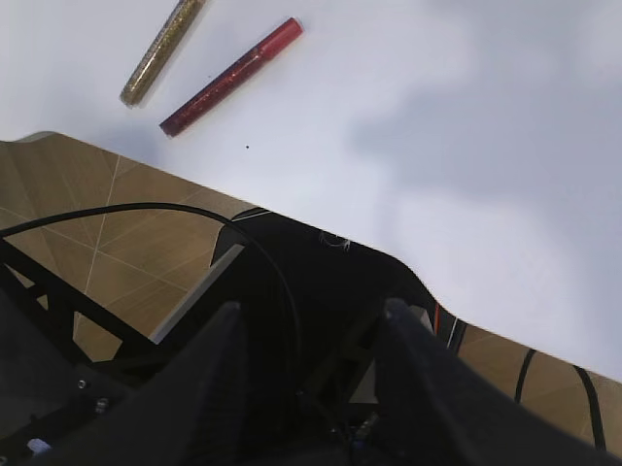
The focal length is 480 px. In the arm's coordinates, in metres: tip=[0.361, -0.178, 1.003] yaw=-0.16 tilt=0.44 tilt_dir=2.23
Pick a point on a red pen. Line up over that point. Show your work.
Red pen: pixel (247, 65)
Going straight down, the gripper lands at: (405, 213)
Error right in the picture: about -0.115 m
Error up in the picture: about 0.103 m
Picture right, in the arm's axes = (cos(yaw), sin(yaw)) = (cos(-0.16), sin(-0.16)) = (0.987, -0.159)
Picture up, in the arm's axes = (-sin(yaw), cos(yaw)) = (0.159, 0.987)
Move = error right * picture right + error up * picture up = -0.115 * (0.987, -0.159) + 0.103 * (0.159, 0.987) = (-0.097, 0.120) m
Goal = tip + move = (0.361, -0.178) + (-0.097, 0.120) = (0.264, -0.058) m
Distance to move = sqrt((-0.097)^2 + 0.120^2) = 0.154 m
Already lined up (within 0.02 m)? 0.154 >= 0.02, so no
